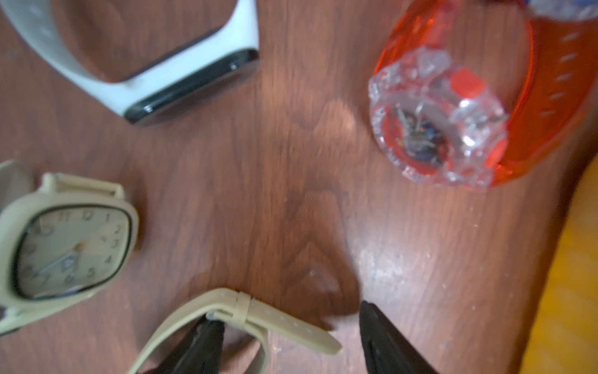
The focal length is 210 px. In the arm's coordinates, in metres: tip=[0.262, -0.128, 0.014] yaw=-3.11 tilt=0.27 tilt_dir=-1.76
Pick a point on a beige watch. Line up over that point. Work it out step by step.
Beige watch: pixel (67, 249)
Where the gripper would land: (295, 307)
Error right in the picture ~ -0.072 m
Error up in the picture ~ 0.039 m
Picture right, in the arm's axes = (cos(yaw), sin(yaw)) = (cos(-3.11), sin(-3.11)) = (-1.000, -0.032)
Picture up, in the arm's axes = (-sin(yaw), cos(yaw)) = (0.032, -1.000)
Move = error right * picture right + error up * picture up = -0.072 * (-1.000, -0.032) + 0.039 * (0.032, -1.000) = (0.073, -0.037) m
Target = tip + move = (0.262, -0.128) + (0.073, -0.037) = (0.335, -0.165) m
Distance to move = sqrt(0.073**2 + (-0.037)**2) = 0.082 m
Lined up before moving (within 0.02 m)? 0.082 >= 0.02, so no
